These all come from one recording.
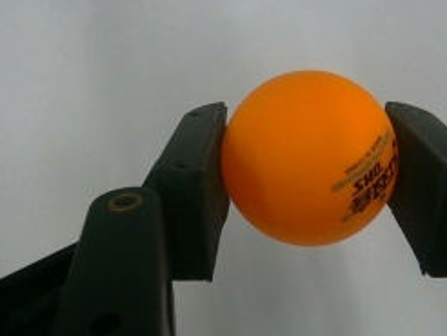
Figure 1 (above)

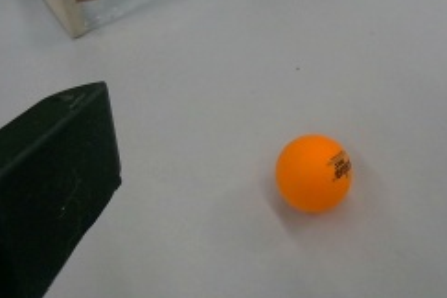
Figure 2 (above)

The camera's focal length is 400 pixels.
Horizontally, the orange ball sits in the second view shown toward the right.
